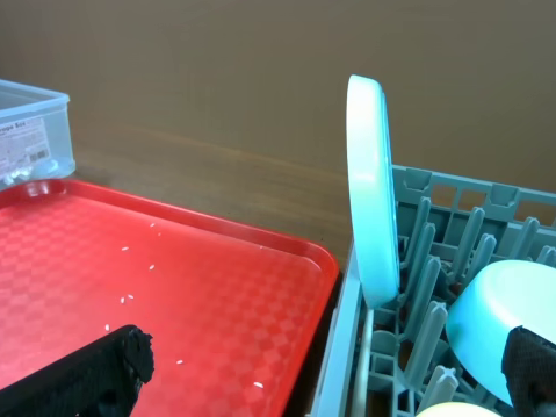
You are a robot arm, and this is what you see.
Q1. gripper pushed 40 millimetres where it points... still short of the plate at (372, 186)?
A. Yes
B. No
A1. A.

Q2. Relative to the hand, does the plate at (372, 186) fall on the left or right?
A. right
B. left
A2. A.

